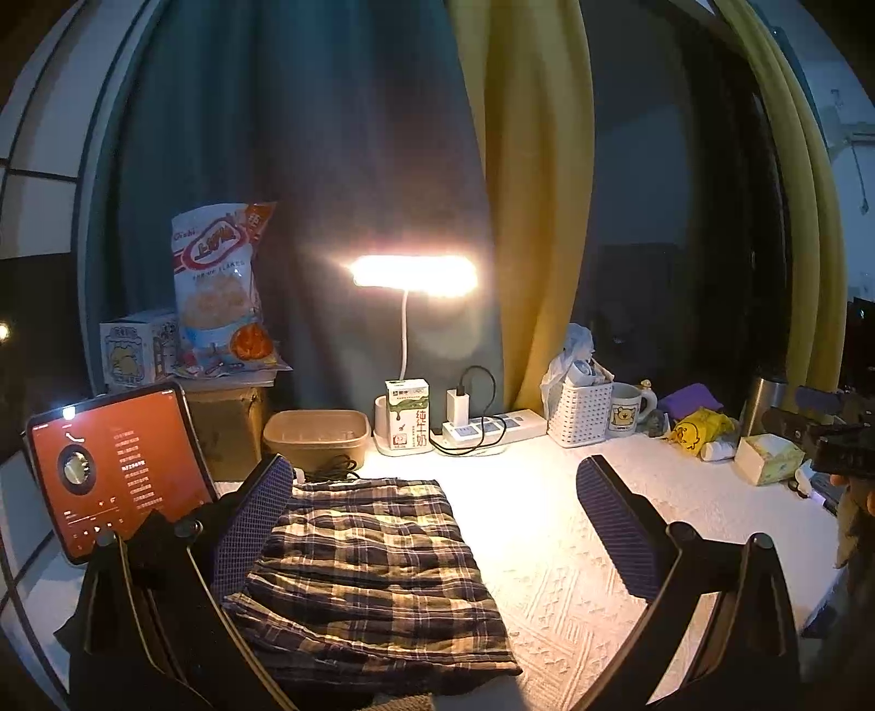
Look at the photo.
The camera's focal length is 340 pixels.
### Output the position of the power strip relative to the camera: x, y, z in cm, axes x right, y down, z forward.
(9.9, 11.5, 56.4)

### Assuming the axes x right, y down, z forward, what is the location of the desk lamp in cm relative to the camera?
(-2.8, -11.1, 42.6)

